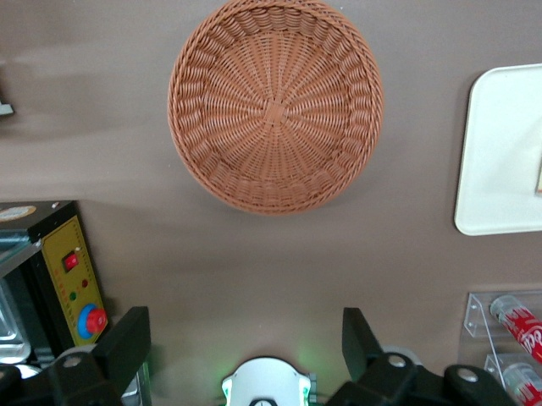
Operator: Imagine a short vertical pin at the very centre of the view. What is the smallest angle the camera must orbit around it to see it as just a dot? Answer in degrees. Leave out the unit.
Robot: 21
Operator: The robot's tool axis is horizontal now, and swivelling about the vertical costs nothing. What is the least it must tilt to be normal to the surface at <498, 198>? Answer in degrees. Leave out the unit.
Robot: 90
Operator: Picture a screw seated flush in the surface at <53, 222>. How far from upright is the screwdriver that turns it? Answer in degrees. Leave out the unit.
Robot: 89
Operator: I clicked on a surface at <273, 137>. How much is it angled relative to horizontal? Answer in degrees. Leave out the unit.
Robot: 1
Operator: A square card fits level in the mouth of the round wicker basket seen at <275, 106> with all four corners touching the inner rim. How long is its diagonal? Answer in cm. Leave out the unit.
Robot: 27.4
